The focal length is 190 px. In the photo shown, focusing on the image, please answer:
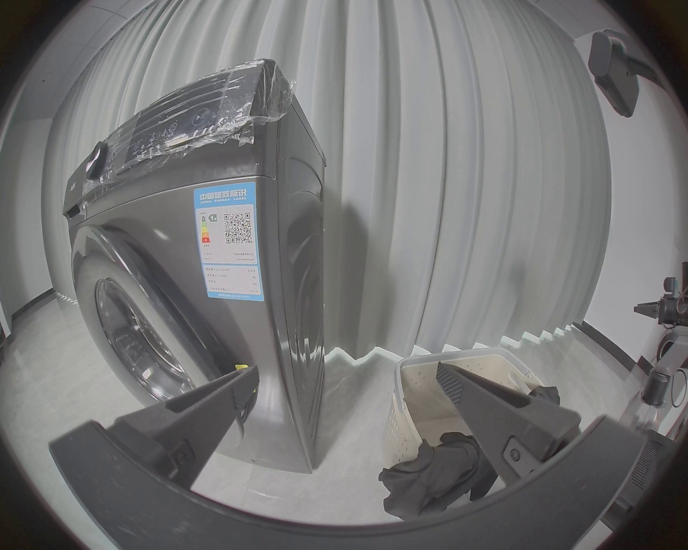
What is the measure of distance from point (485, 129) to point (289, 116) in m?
0.928

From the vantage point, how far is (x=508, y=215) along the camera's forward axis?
0.619 metres

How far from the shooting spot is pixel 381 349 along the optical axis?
91.8 cm

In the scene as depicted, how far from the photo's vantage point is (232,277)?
161 mm

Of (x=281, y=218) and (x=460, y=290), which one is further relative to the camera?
(x=460, y=290)

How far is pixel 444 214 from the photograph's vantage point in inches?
27.43

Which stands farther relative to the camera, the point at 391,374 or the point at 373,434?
the point at 391,374

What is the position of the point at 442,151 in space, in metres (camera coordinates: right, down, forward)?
(0.352, -0.440, 0.539)

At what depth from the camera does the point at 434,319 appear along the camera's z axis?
2.687 feet

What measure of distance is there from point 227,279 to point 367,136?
0.654 metres

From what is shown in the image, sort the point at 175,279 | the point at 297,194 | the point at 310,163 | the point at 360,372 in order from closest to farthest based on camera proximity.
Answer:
the point at 175,279, the point at 297,194, the point at 310,163, the point at 360,372

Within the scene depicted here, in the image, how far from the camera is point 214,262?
15.6cm

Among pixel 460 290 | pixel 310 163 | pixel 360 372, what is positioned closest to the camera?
pixel 310 163

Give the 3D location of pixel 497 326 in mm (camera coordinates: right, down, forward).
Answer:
(846, 282, 821)

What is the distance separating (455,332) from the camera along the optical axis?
0.875 meters

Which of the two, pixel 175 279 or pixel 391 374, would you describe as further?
pixel 391 374

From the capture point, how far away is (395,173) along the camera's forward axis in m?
0.649

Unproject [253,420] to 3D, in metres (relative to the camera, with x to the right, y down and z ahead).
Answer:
(-0.154, 0.250, 0.248)

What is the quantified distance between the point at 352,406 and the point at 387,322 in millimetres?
400

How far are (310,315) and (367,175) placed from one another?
1.662 feet

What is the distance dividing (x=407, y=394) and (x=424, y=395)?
0.065 meters

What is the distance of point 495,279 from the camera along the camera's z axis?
2.359ft

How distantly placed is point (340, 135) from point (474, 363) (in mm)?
883
